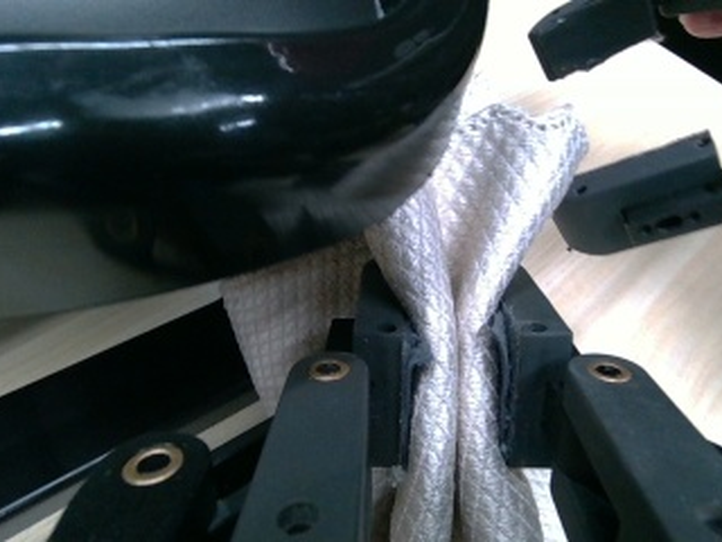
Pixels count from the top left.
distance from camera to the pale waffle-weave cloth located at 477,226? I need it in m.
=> 0.087
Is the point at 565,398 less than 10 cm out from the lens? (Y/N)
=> Y.
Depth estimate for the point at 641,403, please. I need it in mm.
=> 60
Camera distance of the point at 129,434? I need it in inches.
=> 5.0
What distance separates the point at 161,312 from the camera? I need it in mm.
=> 154
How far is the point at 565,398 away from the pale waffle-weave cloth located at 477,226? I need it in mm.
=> 33
